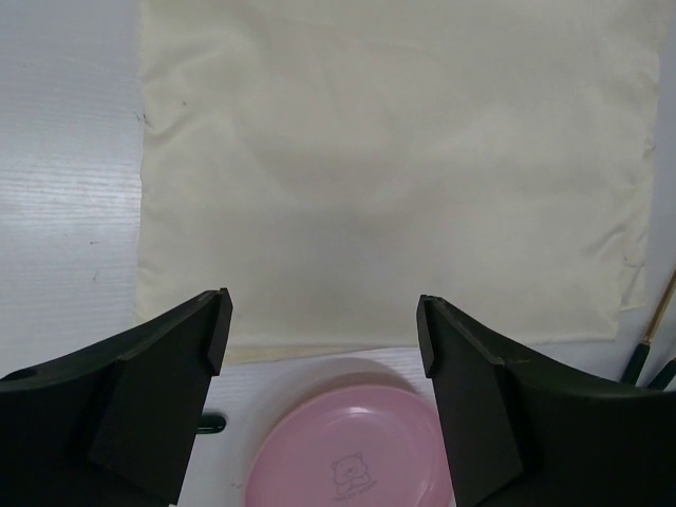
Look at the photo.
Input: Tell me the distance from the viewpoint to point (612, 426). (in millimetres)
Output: The camera is 47mm from point (612, 426).
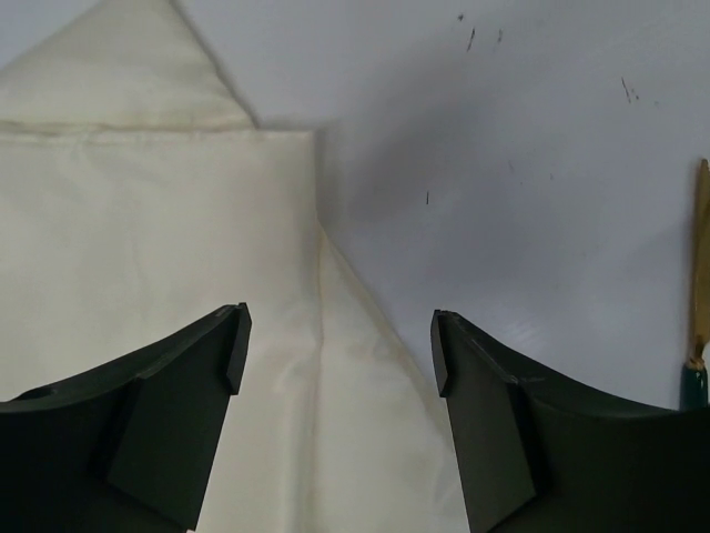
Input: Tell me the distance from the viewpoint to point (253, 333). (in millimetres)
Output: The camera is 235mm from point (253, 333).
